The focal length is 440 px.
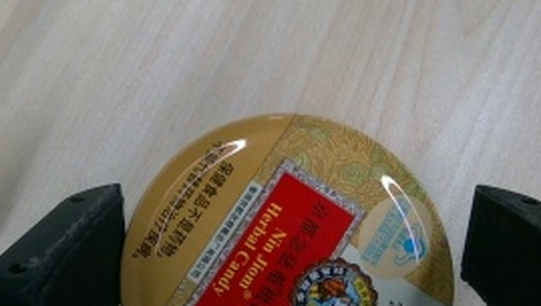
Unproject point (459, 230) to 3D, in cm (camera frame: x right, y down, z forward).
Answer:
(5.2, 2.1, 12.0)

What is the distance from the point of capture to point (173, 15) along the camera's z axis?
132mm

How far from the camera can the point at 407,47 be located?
133mm

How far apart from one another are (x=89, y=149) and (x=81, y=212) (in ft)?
0.153

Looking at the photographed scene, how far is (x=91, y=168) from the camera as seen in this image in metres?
0.118

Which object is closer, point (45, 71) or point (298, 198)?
point (298, 198)

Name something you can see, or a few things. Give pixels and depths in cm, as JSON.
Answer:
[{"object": "round gold candy tin", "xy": [284, 272], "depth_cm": 9.0}]

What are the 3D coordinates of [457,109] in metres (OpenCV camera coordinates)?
(0.054, -0.012, 0.129)

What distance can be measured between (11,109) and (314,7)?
0.093 metres

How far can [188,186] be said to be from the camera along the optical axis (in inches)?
3.70

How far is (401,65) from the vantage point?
131mm

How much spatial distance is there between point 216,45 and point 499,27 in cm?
8.6

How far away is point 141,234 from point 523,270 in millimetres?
74

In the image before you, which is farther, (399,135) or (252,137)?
(399,135)

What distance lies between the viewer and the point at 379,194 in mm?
95

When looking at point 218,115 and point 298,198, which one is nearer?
point 298,198

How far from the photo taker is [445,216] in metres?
0.120

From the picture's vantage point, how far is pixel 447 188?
0.401ft
